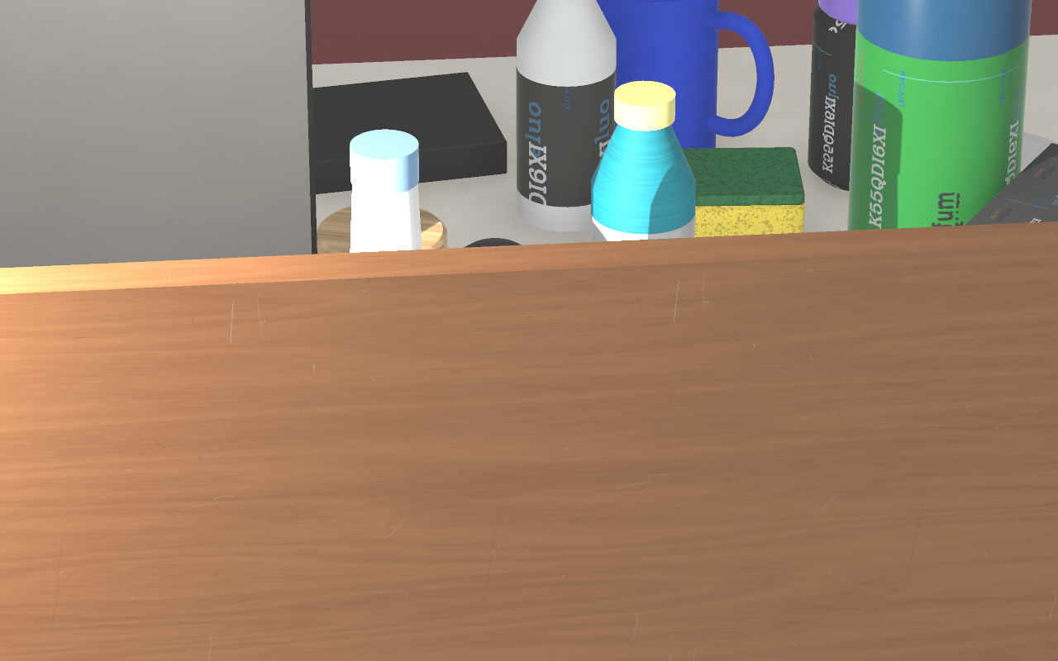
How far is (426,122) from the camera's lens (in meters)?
2.242

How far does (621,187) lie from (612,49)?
0.198 meters

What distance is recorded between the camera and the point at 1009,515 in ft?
4.910

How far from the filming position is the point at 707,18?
2191 millimetres

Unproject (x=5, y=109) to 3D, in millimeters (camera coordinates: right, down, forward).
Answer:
(-234, -99, 1787)

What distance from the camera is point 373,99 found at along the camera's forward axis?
226.9 cm

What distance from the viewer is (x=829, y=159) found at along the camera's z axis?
220.4 cm

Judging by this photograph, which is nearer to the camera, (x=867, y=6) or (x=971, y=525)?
(x=971, y=525)

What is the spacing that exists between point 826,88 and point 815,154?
44 mm

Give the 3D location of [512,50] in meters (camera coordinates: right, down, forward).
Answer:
(-0.016, -0.286, 4.087)

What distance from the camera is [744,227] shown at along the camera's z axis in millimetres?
2130

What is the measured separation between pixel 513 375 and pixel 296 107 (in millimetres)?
336

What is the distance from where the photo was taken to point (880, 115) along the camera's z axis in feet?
6.640

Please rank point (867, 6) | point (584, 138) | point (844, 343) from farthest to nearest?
point (584, 138) > point (867, 6) > point (844, 343)

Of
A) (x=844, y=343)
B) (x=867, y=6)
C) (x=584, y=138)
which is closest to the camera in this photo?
(x=844, y=343)

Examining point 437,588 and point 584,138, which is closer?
point 437,588

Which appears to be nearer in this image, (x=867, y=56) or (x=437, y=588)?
(x=437, y=588)

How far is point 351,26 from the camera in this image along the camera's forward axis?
4.139 metres

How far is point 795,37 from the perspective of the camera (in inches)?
162.06

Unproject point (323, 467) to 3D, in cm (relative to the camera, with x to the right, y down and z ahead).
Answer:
(-7.5, 5.0, 145.7)

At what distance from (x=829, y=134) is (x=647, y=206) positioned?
0.272m

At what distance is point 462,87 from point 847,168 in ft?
0.771

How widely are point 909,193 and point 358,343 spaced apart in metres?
0.655
